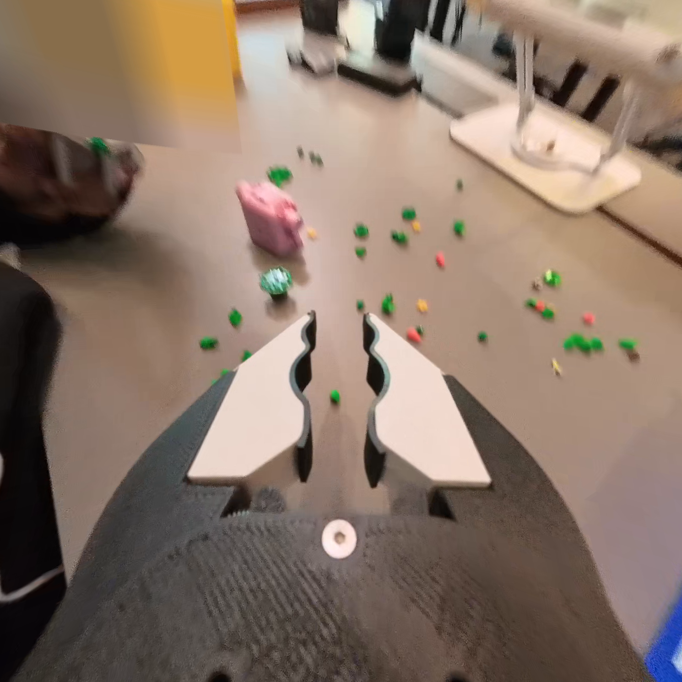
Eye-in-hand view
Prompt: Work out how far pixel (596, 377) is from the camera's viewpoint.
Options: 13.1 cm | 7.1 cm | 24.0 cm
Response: 24.0 cm

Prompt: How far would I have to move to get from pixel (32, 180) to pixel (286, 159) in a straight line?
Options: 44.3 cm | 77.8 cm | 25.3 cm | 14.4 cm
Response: 25.3 cm

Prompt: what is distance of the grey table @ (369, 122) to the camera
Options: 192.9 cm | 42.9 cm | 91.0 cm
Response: 42.9 cm

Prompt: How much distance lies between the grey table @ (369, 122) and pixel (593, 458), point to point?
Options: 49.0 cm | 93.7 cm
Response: 49.0 cm

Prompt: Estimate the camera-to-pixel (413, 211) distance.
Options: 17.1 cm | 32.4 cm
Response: 32.4 cm

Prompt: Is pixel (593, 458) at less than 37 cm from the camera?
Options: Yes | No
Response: Yes

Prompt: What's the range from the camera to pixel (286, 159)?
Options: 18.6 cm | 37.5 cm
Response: 37.5 cm

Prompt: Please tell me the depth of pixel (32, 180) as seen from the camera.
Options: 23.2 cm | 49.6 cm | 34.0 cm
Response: 23.2 cm

